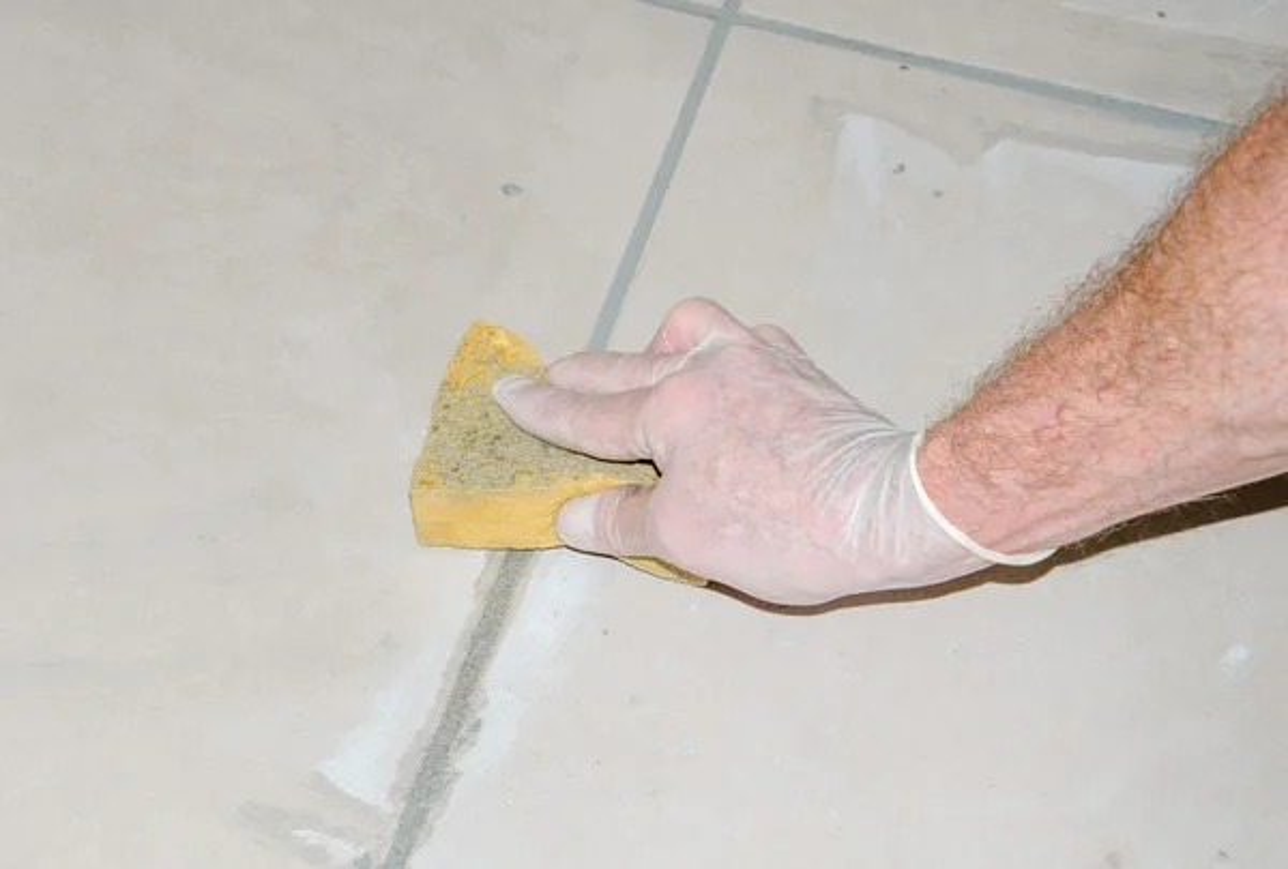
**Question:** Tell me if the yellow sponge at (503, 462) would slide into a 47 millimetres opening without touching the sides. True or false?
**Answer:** false

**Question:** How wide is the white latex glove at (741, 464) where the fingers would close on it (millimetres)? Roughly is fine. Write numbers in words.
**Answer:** eighty-six millimetres

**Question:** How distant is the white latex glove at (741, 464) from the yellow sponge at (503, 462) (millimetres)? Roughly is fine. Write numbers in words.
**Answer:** ninety-nine millimetres

